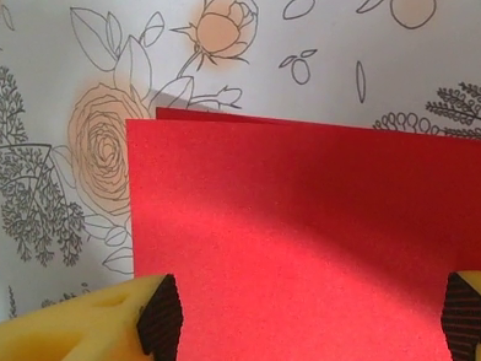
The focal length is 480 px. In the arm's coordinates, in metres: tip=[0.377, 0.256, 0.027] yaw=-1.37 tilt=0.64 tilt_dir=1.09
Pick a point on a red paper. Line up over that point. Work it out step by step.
Red paper: pixel (312, 241)
Going straight down, the gripper lands at: (341, 275)
Error right in the picture ≈ -0.007 m
Error up in the picture ≈ 0.006 m
Picture right, in the arm's axes = (cos(yaw), sin(yaw)) = (cos(-1.37), sin(-1.37)) = (0.199, -0.980)
Picture up, in the arm's axes = (-sin(yaw), cos(yaw)) = (0.980, 0.199)
Move = error right · picture right + error up · picture up = -0.007 · (0.199, -0.980) + 0.006 · (0.980, 0.199) = (0.004, 0.008) m
New position = tip + move = (0.377, 0.256) + (0.004, 0.008) = (0.381, 0.264) m
Length of the move = √(0.004² + 0.008²) = 0.009 m
Lined up to begin with (within 0.02 m)? 0.009 < 0.02, so yes
